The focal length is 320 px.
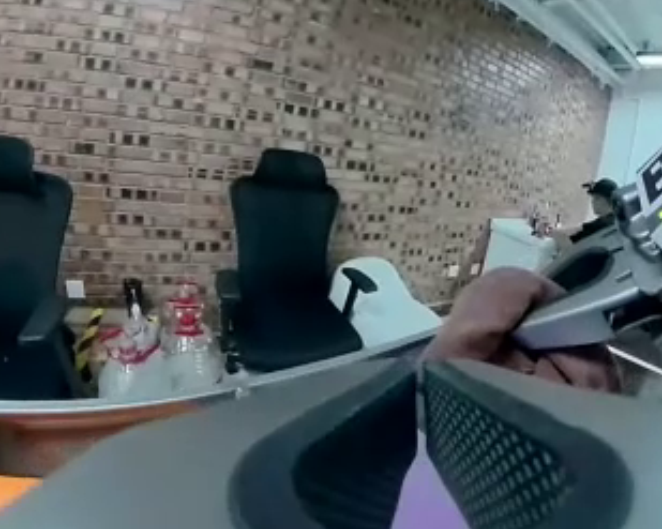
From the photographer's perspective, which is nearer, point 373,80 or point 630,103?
point 373,80

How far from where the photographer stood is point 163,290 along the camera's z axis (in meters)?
2.22

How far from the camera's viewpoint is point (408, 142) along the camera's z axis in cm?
239.2

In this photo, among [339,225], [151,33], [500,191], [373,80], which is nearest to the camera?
[151,33]

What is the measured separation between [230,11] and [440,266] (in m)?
2.68

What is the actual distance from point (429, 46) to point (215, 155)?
1.78m

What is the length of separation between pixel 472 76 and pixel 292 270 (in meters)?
2.19

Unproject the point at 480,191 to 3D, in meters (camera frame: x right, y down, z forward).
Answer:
(1.439, -0.683, 2.874)

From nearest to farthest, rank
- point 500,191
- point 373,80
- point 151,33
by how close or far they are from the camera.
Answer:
point 151,33, point 373,80, point 500,191

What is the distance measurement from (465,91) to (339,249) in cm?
174.2

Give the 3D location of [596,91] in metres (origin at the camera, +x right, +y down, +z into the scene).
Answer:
(3.439, -2.224, 2.927)

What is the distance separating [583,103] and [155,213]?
4639mm

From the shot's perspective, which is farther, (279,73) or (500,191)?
(500,191)

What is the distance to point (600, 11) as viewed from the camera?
173.6cm

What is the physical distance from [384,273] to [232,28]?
2034 mm

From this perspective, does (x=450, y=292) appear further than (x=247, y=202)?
Yes

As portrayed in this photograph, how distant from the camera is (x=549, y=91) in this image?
2.67 m

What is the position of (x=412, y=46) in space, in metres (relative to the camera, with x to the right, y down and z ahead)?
(0.538, -1.644, 2.052)

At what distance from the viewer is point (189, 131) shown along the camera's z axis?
6.184 feet

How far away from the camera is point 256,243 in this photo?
1990 millimetres

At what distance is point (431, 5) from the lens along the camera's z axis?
194.4cm

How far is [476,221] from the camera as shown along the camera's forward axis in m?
3.00

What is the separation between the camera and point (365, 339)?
2.06 m
